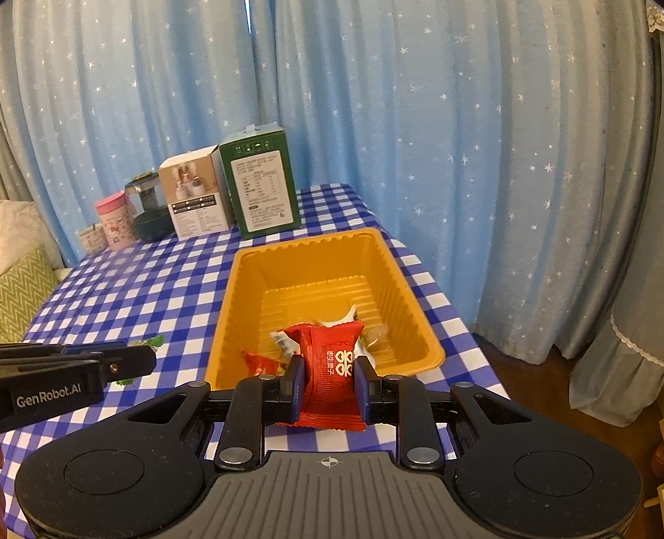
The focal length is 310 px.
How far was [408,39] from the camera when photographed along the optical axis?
655 millimetres

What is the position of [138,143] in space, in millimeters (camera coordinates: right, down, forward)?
(-634, -427, 859)

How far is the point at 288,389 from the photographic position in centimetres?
9.5

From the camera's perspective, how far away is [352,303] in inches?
16.87

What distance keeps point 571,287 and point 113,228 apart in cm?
142.9

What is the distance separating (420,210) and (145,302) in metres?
0.776

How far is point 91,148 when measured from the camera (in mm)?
872

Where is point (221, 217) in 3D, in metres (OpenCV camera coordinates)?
(-0.245, -0.117, 0.676)

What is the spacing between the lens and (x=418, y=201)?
92.0 centimetres

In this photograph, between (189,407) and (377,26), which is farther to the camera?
(377,26)

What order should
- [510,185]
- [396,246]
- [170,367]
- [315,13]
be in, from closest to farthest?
[170,367] → [396,246] → [315,13] → [510,185]

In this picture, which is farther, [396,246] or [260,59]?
[260,59]

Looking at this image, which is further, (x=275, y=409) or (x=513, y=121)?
(x=513, y=121)

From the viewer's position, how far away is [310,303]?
0.441 meters

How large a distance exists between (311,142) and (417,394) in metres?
0.831

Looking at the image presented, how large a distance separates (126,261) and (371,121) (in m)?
0.718

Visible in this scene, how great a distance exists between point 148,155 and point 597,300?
1656 millimetres

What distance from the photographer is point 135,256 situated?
661 millimetres

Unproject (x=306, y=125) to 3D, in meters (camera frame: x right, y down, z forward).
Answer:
(-0.066, -0.383, 0.789)

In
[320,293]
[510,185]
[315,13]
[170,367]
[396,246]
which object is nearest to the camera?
[170,367]

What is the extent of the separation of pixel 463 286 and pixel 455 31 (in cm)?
85.5

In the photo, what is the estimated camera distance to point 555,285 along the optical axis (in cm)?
90.9

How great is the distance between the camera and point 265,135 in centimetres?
53.8
